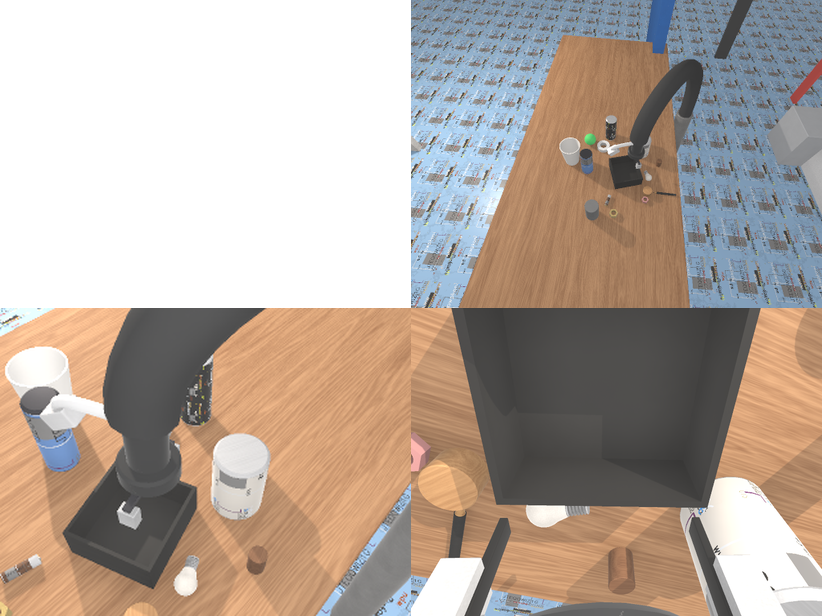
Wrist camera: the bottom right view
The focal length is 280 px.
Give me the range from the camera to the bin @ (604, 400). Report lengths in centimetres.
=> 19.7 cm
Which one is less deep in the scene, the cylinder @ (454, 479) or the pen @ (457, 533)?
=> The cylinder
Give me the depth of the bulb @ (552, 513). Report lengths in centimetres.
=> 22.0 cm
Depth to the can @ (760, 536), please. Report lengths in centimetres.
=> 17.6 cm
how far the bulb @ (552, 513) from the bin @ (604, 400)
Report lengths in centimetres.
=> 9.5 cm
Which one's further back, pixel (553, 431) or pixel (650, 568)?
=> Pixel (650, 568)
Say the depth of pixel (472, 467). Report lengths in centimetres.
=> 20.7 cm
How far does pixel (566, 528) lie from the point of view of this shot? Report lengths in centimetres.
=> 26.3 cm
